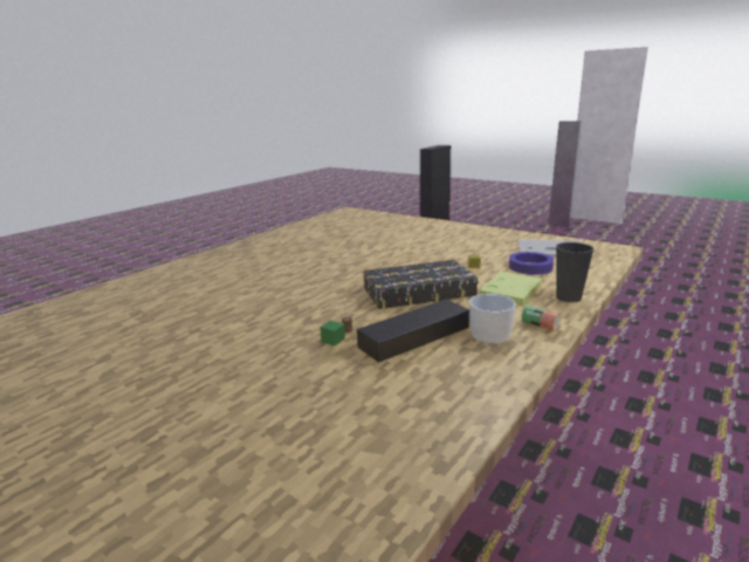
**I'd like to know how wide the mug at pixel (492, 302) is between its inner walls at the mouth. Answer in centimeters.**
7 cm

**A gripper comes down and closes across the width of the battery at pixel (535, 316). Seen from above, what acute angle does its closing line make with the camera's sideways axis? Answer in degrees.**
47 deg

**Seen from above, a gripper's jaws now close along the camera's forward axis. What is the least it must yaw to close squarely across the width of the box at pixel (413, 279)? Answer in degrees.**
15 deg

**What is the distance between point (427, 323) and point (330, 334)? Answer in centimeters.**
17 cm

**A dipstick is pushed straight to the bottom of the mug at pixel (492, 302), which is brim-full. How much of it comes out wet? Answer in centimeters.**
6 cm

